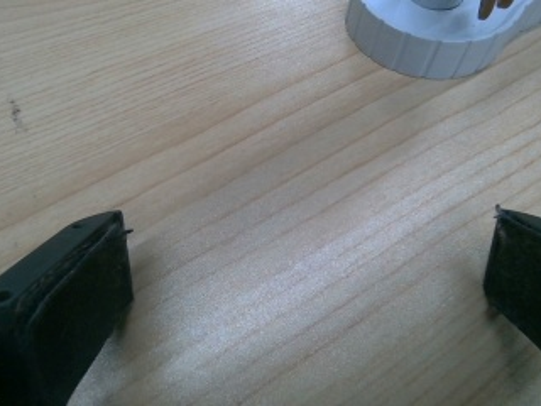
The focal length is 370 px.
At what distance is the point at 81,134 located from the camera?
117 mm

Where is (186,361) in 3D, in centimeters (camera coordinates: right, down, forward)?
(-2.0, 3.8, 8.7)

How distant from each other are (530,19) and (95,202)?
164 millimetres

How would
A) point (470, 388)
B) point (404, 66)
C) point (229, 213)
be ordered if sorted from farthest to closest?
point (404, 66), point (229, 213), point (470, 388)

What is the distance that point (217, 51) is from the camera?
0.13 metres

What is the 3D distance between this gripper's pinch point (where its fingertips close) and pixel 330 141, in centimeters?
2.9

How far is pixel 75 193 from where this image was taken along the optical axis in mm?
108

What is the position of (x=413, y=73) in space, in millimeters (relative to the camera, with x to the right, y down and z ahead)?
(49, -45, 127)

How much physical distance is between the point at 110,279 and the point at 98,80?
0.08 metres

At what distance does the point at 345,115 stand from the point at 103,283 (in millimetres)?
87

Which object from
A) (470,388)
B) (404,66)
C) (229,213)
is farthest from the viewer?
(404,66)

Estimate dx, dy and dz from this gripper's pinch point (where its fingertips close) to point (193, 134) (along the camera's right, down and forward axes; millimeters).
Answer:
(-33, -29, 4)

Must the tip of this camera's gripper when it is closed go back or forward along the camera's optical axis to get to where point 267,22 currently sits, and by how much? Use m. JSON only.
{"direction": "forward", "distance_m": 0.027}

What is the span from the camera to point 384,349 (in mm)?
88

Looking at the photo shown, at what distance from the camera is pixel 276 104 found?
12.3 cm

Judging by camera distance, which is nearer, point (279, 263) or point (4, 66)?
point (279, 263)

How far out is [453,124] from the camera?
0.12 m

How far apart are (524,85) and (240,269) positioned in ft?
0.38

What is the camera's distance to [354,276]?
96 millimetres

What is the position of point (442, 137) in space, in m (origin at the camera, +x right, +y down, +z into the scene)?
(0.054, -0.021, 0.116)

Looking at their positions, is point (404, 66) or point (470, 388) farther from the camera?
point (404, 66)

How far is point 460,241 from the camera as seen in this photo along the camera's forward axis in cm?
10.1

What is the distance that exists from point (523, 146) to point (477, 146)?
0.047 feet

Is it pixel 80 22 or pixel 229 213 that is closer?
pixel 229 213

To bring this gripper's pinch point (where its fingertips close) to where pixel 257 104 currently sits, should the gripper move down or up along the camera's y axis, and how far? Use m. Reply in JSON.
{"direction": "up", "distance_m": 0.041}

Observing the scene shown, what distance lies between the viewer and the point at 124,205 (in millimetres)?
106
